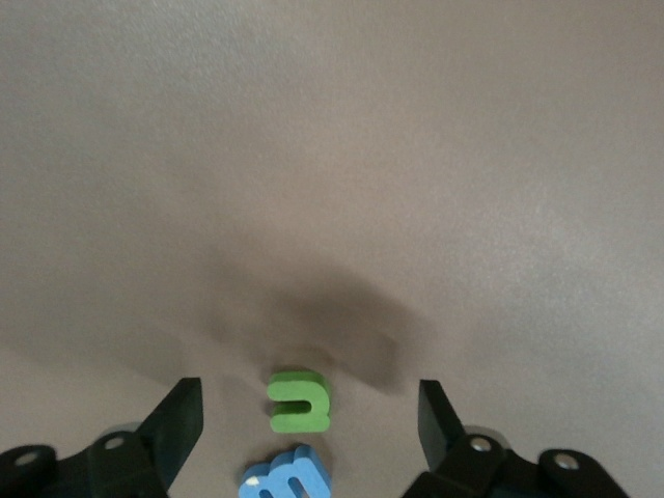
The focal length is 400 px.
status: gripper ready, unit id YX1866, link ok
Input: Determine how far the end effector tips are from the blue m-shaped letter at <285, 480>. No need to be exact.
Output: roughly 34mm
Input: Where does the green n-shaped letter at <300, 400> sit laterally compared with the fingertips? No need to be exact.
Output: 4mm left
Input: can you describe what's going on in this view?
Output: two colourful letters, one green and one blue, sit close together on a plain greyish-beige surface. black gripper fingers reach in from the bottom left and bottom right, and a soft dark shadow falls just above the letters.
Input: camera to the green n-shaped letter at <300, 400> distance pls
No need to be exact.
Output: roughly 167mm
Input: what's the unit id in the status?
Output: YX1866
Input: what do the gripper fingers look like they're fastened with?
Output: metal screws or bolts
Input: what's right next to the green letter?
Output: a blue letter
